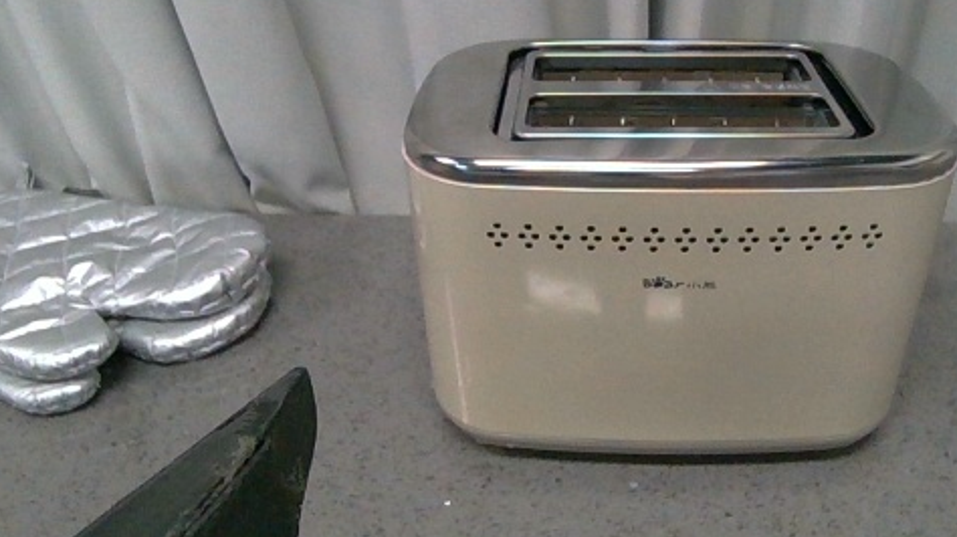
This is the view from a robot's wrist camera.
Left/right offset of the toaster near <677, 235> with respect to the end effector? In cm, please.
3.9 cm right
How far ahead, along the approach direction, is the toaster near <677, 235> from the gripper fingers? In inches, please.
approx. 8.4 in
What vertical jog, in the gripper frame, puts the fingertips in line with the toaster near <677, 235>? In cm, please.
10.9 cm down
